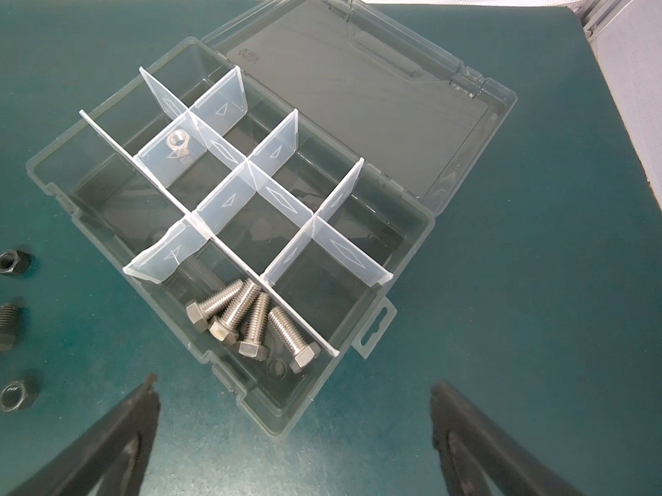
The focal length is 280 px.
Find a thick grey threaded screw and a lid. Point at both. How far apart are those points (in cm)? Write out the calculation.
Thick grey threaded screw: at (306, 352), depth ≈ 22.2 cm
Lid: at (386, 91), depth ≈ 33.1 cm
Difference in the image plane ≈ 26.9 cm
Depth difference = 33.1 - 22.2 = 10.9 cm
Straight-line distance = √(difference in the image plane² + depth difference²) = √(26.9² + 10.9²) = 29.0 cm
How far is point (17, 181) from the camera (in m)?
0.298
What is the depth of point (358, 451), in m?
0.219
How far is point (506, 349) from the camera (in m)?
0.243
